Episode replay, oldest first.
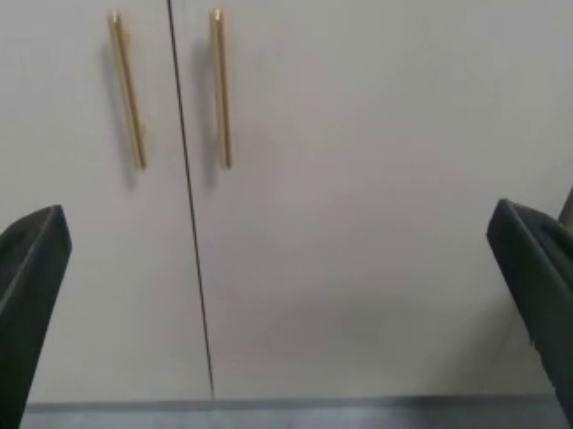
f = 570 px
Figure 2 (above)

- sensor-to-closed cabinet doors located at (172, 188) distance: 588 mm
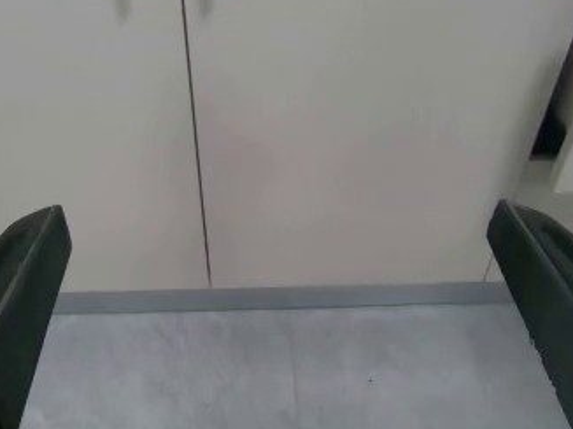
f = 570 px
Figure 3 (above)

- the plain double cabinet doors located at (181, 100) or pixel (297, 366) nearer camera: the plain double cabinet doors located at (181, 100)
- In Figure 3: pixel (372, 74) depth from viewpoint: 648 mm
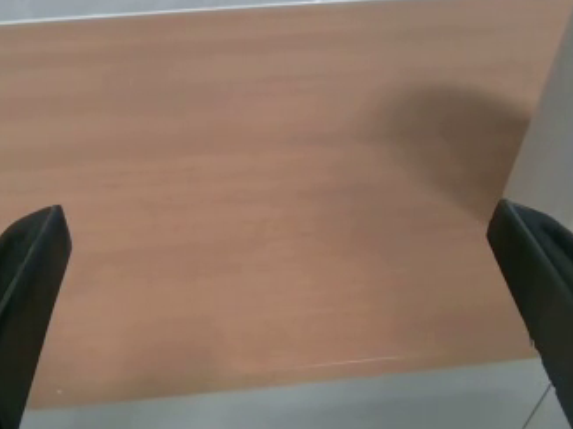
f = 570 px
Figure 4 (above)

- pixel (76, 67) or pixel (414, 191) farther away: pixel (76, 67)
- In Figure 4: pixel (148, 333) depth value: 353 mm
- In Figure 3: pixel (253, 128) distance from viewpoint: 680 mm
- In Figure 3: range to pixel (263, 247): 811 mm
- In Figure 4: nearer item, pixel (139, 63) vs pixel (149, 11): pixel (139, 63)
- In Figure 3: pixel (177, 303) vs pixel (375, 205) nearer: pixel (375, 205)
